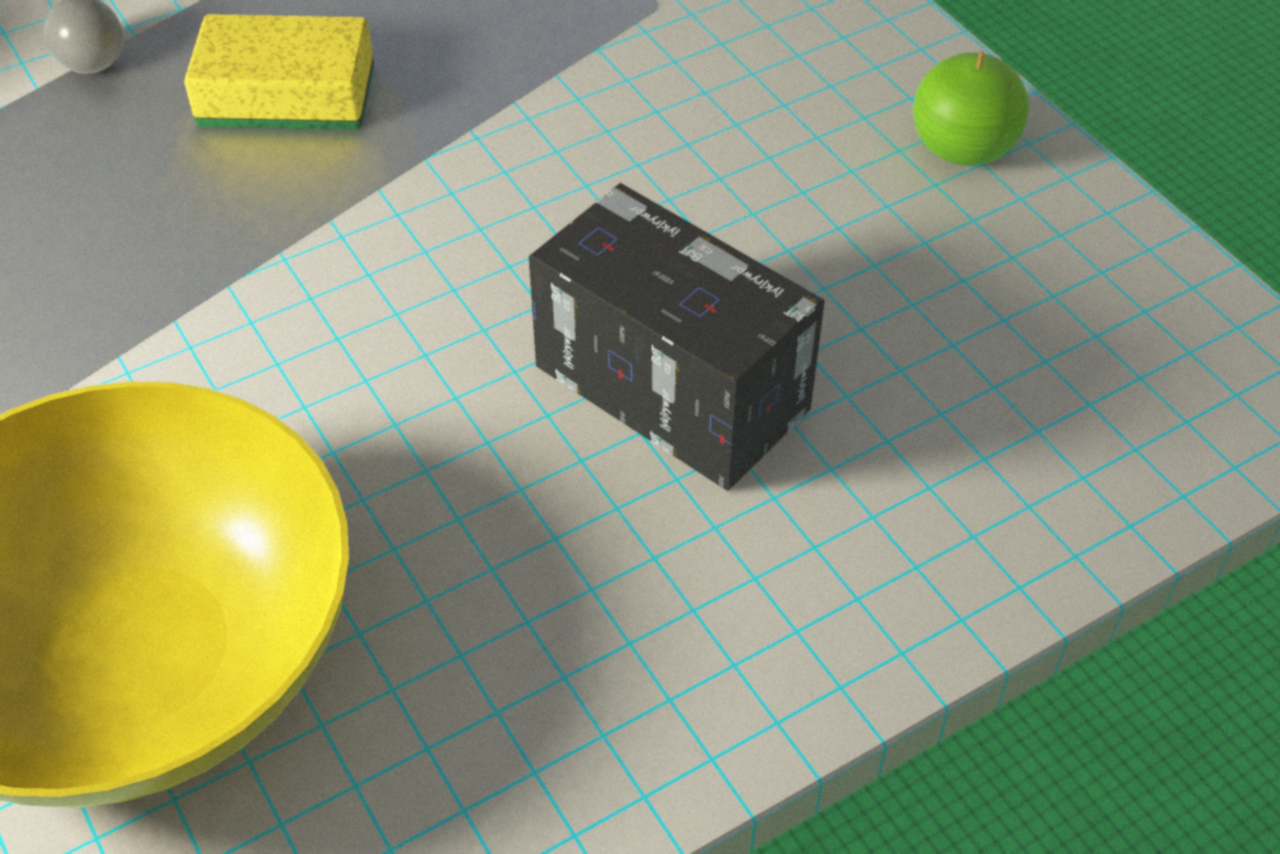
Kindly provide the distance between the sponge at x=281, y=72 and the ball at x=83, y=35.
about 0.118 meters
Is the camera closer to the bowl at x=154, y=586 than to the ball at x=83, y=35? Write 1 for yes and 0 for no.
1
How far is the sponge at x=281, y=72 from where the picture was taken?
about 0.903 meters
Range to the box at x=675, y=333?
about 0.723 meters
